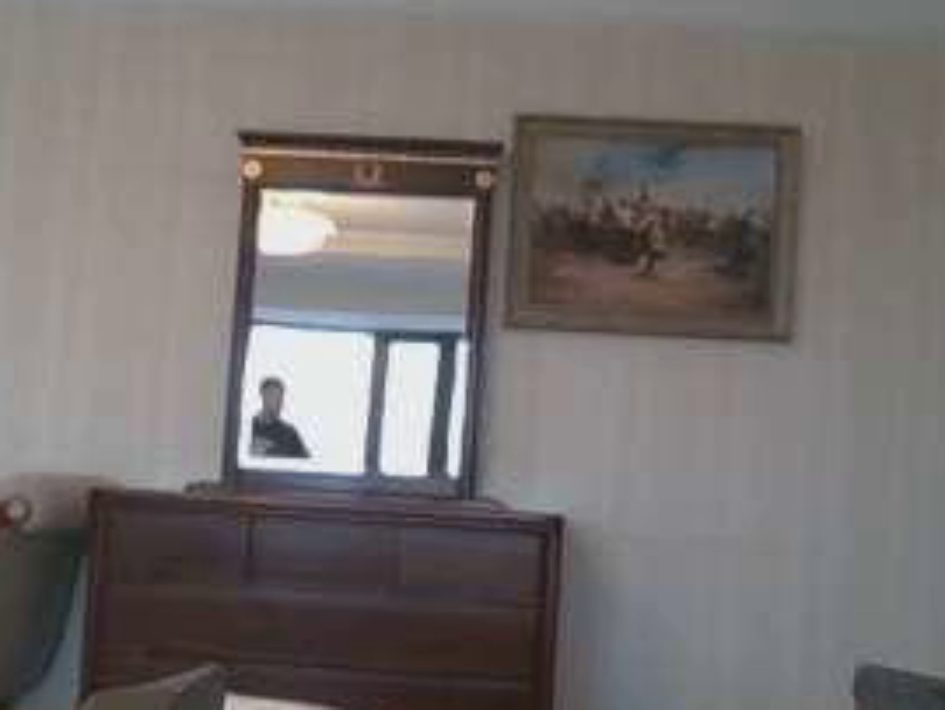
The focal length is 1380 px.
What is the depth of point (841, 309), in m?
3.813
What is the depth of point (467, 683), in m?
3.304
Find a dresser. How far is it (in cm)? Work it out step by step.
Position in the image: (379, 606)
Endpoints: (90, 590), (554, 621)
Span in pixels = √((554 - 90)² + (621 - 590)²) = 465 px
Physical span ≈ 113.2 cm
Depth = focal length · physical span / span in pixels = 1380 · 113.2 / 465 = 335.9 cm
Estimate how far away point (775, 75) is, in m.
3.866
